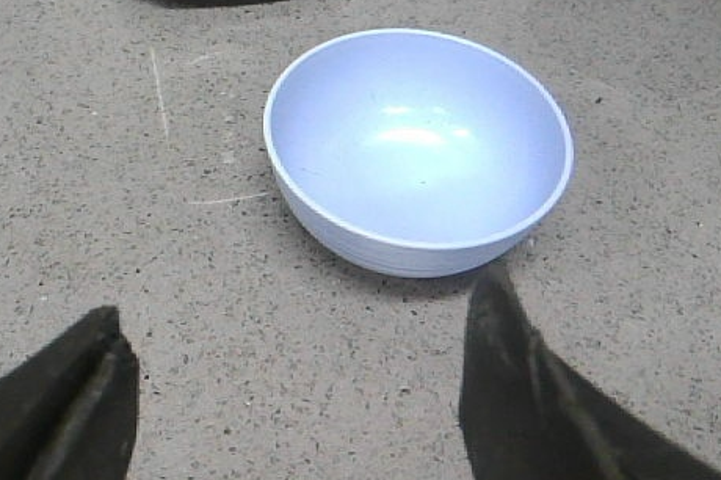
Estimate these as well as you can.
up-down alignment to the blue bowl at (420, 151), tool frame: 4 cm down
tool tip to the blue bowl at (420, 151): 28 cm
